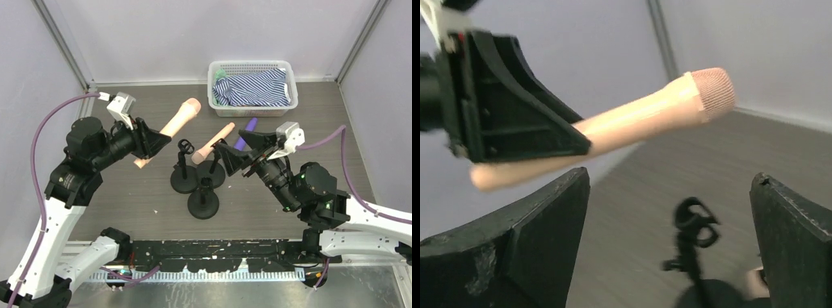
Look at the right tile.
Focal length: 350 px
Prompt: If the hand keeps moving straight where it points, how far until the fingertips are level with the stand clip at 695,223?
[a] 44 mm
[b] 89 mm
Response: [b] 89 mm

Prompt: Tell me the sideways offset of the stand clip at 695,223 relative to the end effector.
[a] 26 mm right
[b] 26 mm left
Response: [a] 26 mm right

